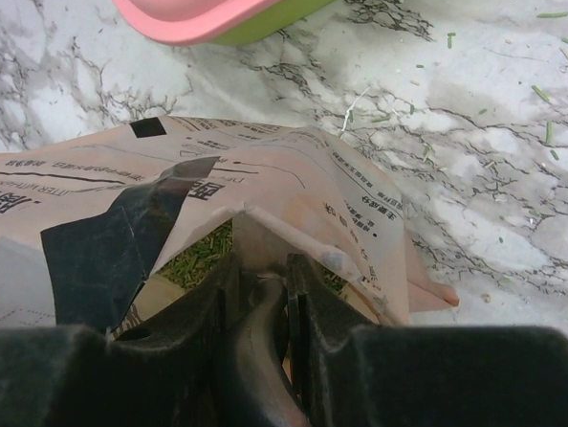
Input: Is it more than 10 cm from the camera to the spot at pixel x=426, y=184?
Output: yes
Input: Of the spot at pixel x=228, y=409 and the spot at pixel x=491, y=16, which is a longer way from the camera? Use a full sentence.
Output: Seen from the camera, of the spot at pixel x=228, y=409 and the spot at pixel x=491, y=16 the further one is the spot at pixel x=491, y=16.
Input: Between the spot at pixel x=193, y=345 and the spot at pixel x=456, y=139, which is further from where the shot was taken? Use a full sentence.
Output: Depth comparison of the spot at pixel x=456, y=139 and the spot at pixel x=193, y=345: the farther is the spot at pixel x=456, y=139.
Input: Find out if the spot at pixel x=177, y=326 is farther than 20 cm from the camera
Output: no
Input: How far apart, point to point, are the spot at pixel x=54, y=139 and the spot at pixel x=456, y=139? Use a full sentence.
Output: Taking depth into account, the spot at pixel x=54, y=139 and the spot at pixel x=456, y=139 are 38.2 cm apart.
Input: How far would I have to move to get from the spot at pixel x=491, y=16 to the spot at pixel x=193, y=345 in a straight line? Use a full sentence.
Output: The spot at pixel x=193, y=345 lies at a distance from the spot at pixel x=491, y=16 of about 27.4 cm.
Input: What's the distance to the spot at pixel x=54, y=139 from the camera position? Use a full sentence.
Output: From where the picture was taken, the spot at pixel x=54, y=139 is about 38.9 cm away.
